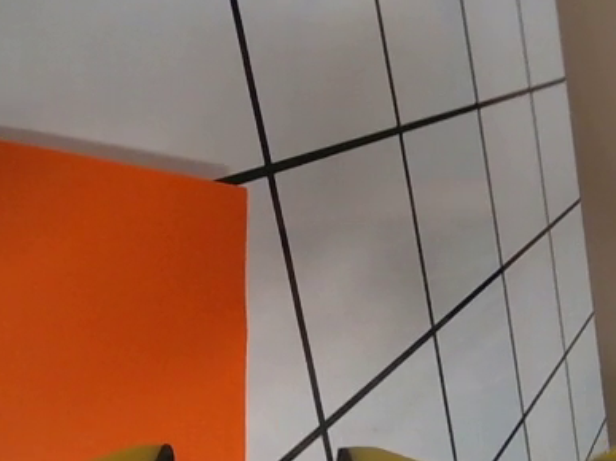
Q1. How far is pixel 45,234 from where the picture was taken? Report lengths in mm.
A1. Around 150 millimetres.

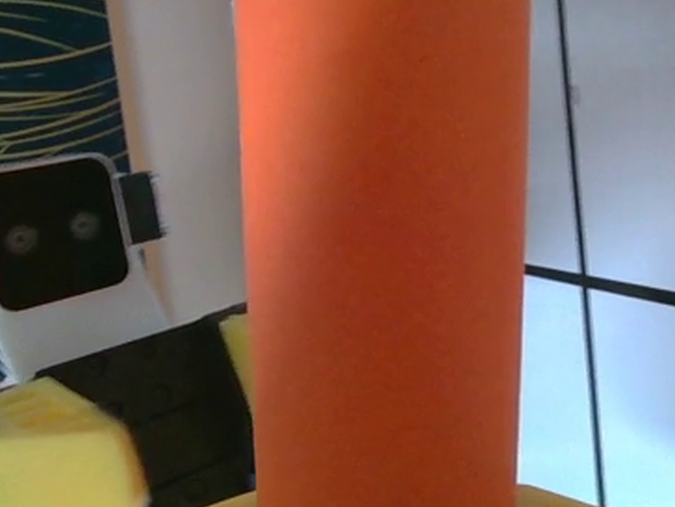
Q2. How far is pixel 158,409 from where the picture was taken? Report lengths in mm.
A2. Around 219 millimetres.

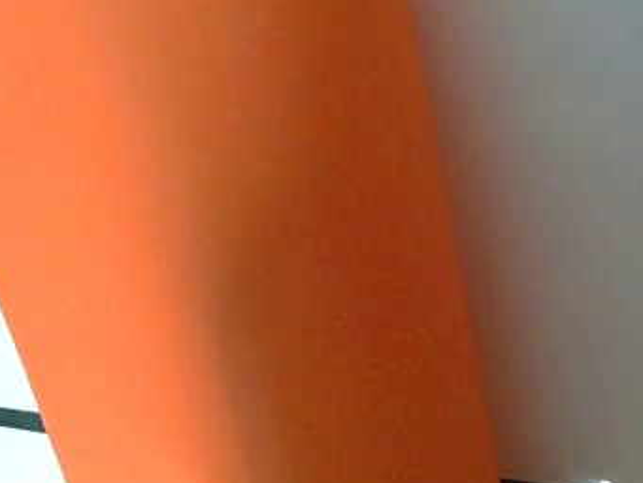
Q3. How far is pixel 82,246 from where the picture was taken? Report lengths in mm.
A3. Around 98 millimetres.

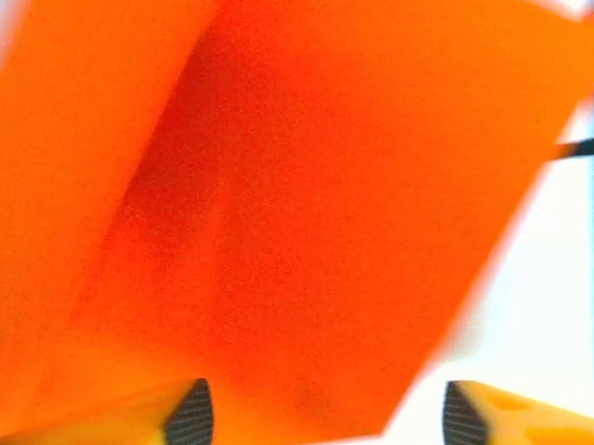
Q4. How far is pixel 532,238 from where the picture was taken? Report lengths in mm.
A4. Around 108 millimetres.

